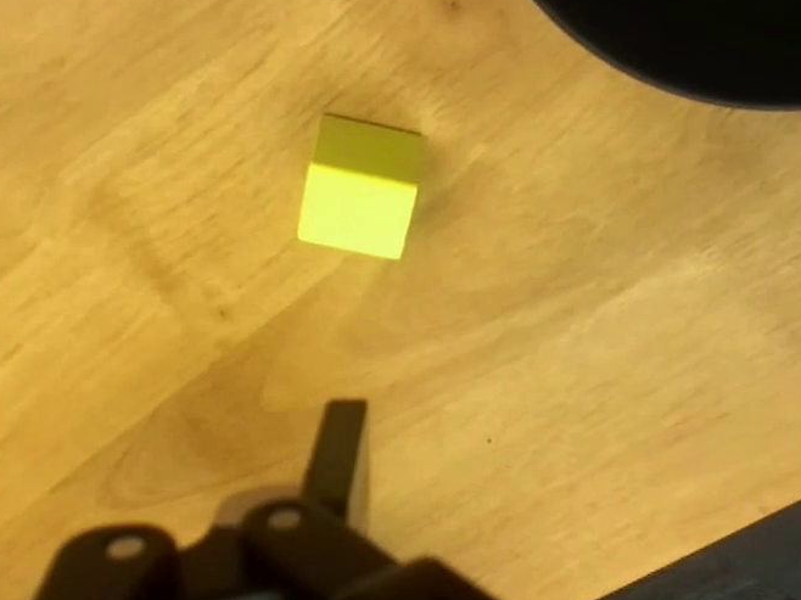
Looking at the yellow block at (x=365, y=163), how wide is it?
3.5 cm.
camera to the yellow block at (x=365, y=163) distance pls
28.4 cm.
